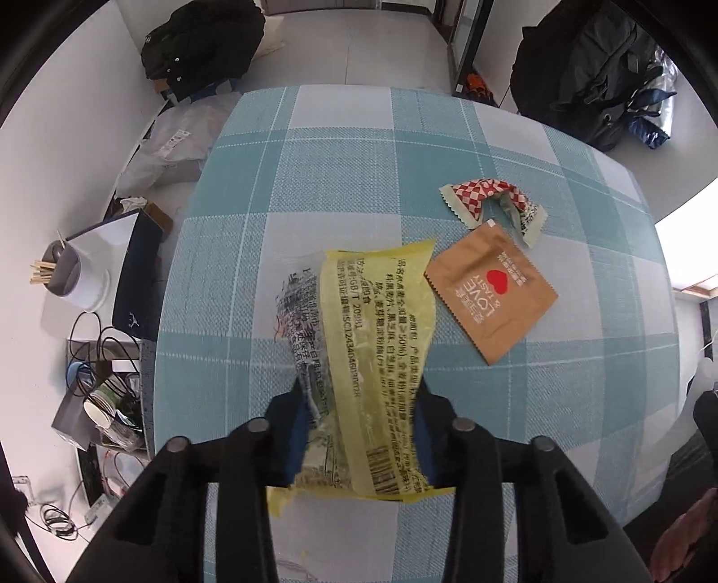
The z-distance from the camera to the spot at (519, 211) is 13.7cm.
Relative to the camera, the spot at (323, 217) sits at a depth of 14.5cm.
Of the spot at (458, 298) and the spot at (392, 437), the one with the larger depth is the spot at (458, 298).
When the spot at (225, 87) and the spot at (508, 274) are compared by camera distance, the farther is the spot at (225, 87).
